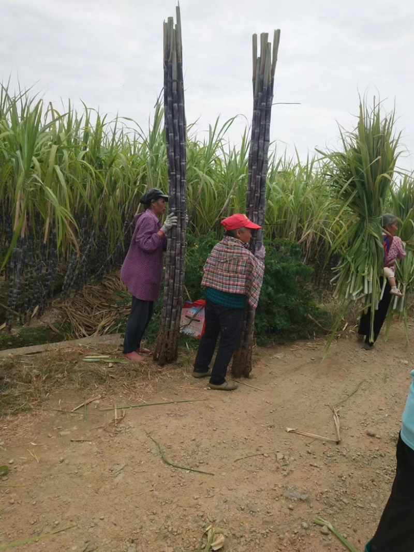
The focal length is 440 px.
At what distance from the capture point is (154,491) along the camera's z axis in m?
2.19

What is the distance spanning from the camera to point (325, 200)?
17.4ft

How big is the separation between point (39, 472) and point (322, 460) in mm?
1567

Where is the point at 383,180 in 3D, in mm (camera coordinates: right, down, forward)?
(1496, -808, 3734)

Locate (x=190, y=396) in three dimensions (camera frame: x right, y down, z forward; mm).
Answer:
(-119, 878, 3217)

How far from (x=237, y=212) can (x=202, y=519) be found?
10.9 ft

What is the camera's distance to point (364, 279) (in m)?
3.87

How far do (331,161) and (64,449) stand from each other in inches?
123

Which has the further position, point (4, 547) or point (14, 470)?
point (14, 470)

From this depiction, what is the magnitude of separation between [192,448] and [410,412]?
1.38 meters

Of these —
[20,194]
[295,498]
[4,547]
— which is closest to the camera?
[4,547]

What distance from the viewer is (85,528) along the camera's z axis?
1926mm

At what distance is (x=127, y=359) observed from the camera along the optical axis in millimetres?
3697

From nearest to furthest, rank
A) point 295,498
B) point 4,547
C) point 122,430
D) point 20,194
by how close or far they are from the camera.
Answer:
point 4,547, point 295,498, point 122,430, point 20,194

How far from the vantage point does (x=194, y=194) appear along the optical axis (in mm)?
4746

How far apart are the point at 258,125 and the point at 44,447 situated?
8.39ft

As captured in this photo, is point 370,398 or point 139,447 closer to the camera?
point 139,447

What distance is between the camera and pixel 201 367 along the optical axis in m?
3.53

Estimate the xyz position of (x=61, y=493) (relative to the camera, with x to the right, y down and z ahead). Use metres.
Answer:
(-0.71, 1.06, 2.14)

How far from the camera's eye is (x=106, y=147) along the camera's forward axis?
466 cm

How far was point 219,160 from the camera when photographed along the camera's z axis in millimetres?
5102

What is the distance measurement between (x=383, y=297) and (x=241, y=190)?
1.82m

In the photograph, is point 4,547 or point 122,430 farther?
point 122,430
